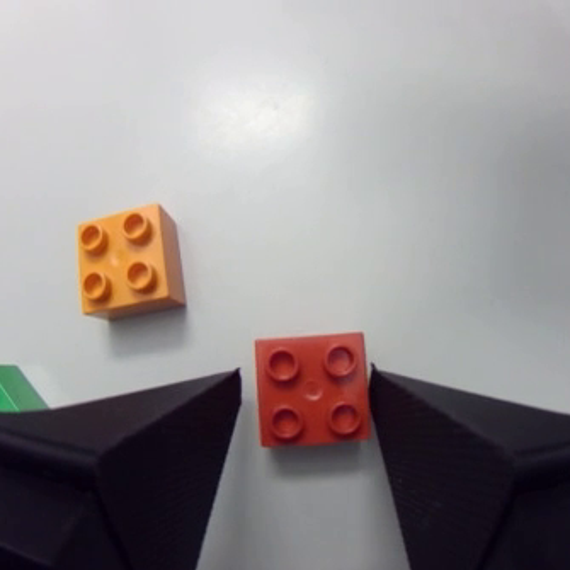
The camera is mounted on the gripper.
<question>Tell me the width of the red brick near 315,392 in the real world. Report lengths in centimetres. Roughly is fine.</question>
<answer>4</answer>
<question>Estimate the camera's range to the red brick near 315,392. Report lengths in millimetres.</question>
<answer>114</answer>
